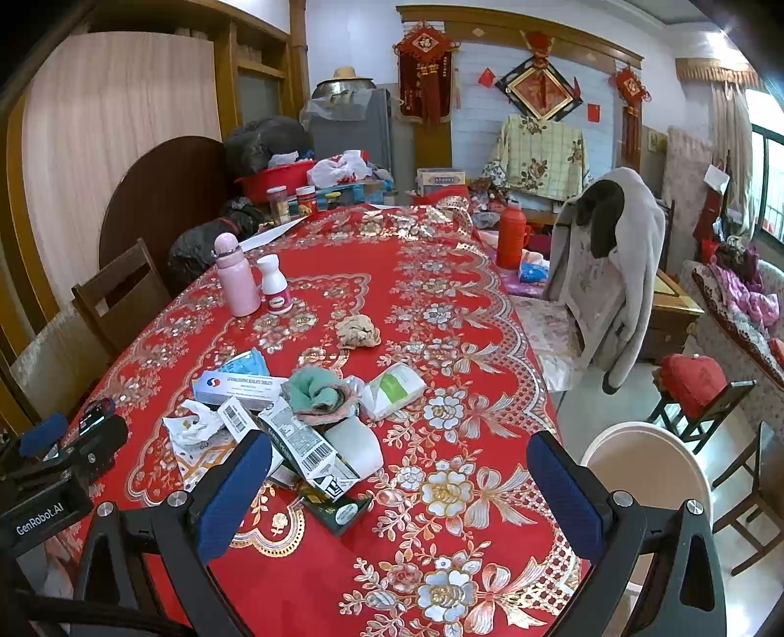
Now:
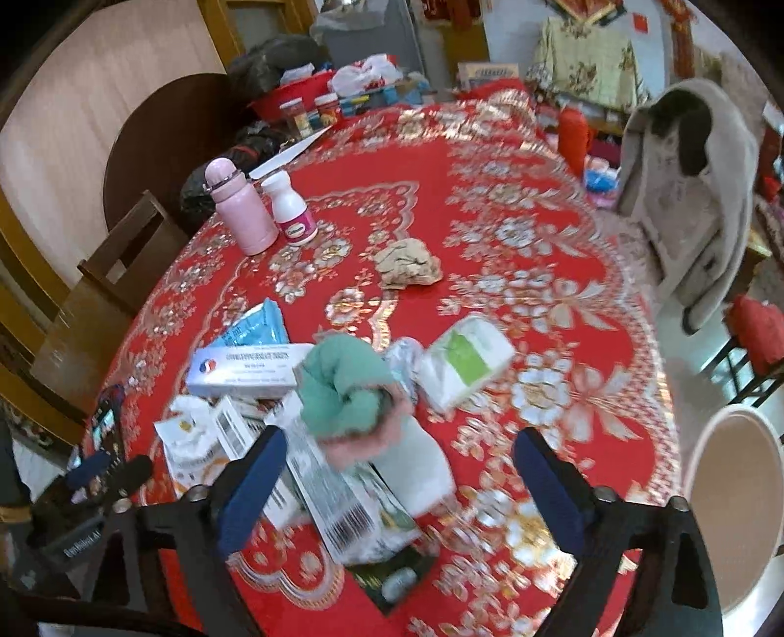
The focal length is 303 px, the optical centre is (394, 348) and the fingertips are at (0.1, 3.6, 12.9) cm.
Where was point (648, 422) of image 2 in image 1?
[527, 426]
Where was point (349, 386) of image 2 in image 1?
[320, 387]
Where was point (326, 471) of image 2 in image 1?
[304, 431]
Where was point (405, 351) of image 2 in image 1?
[353, 382]
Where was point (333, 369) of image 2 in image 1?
[309, 382]
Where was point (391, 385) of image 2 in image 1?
[345, 387]
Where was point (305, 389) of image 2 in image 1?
[290, 390]
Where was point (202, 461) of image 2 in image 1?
[202, 447]
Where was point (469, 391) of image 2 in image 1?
[394, 407]
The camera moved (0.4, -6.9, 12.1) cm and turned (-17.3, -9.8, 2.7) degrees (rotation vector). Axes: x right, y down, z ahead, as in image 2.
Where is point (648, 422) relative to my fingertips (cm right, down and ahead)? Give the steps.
In image 1: (527, 426)
Lens distortion: too large to triangulate
Depth by eye ≈ 17.1 cm
Right of the camera ≈ 20.1 cm
Down from the camera ≈ 5.8 cm
From the fingertips = (right, down, depth) - fingertips = (20.1, 5.8, 17.1) - (0.1, 3.6, 12.9) = (20.0, 2.2, 4.2) cm
If I closed now, would that point be between the fingertips? no
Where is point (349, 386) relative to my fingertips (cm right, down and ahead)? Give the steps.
In image 1: (320, 387)
Lens distortion: small
Corrected for the turn = (320, 387) rotated by (17.3, 9.8, -2.7) degrees = (373, 297)
Shift in y = 297 - 386 = -89 px
Pixels from centre = 297 - 348 = -51 px
Depth = (focal length * move down - pixels from centre * move ahead) / shift = (303 * (-6.9) - (-51) * 12.1) / (-89) = (-2090.7 - (-617.1)) / (-89) = -1473.6 / (-89) = 16.6 cm
Right of the camera = (x - centre x) * depth / focal length = (349 - 394) * 16.6 / 303 = -2.5 cm
Down from the camera = (y - centre y) * depth / focal length = (386 - 348) * 16.6 / 303 = 2.1 cm
From the fingertips = (right, down, depth) - fingertips = (-2.5, 2.1, 16.6) - (0.1, 3.6, 12.9) = (-2.6, -1.5, 3.7) cm
If I closed now, would that point be between the fingertips? no
